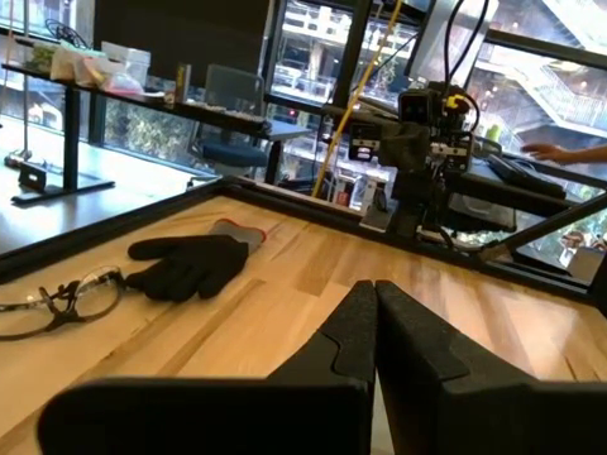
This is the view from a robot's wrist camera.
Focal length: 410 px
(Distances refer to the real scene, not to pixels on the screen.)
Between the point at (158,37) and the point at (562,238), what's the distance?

3.29 meters

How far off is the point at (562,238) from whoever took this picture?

0.74 meters

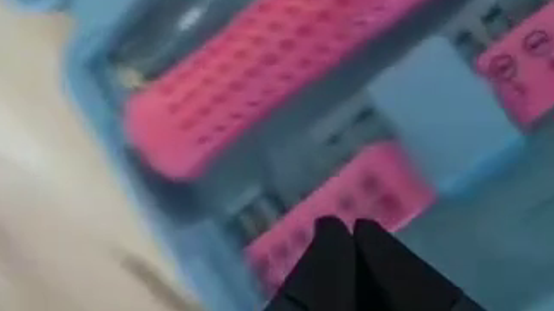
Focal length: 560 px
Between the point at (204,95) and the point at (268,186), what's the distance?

0.03 meters

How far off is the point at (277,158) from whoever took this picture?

0.14 meters

